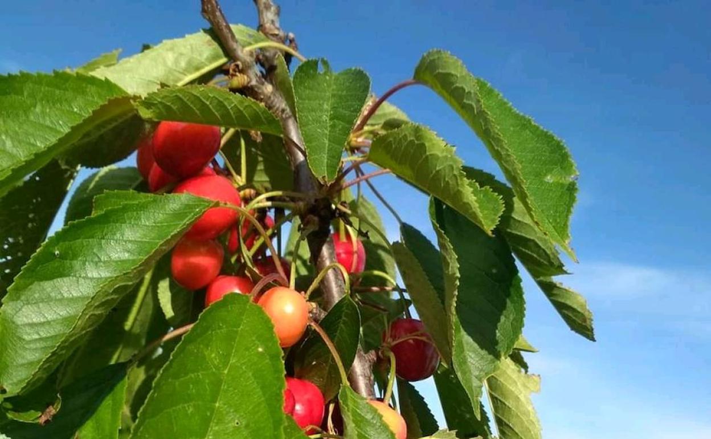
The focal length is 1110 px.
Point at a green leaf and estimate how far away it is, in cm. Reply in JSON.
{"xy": [478, 297], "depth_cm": 35.5}
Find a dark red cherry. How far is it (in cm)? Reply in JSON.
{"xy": [412, 350], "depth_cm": 38.5}
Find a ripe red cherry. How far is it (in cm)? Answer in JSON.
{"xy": [214, 214], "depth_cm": 35.8}
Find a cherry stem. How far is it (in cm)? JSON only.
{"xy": [261, 233], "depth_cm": 36.5}
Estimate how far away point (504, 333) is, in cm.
35.1
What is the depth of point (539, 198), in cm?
32.1
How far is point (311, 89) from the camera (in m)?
0.354
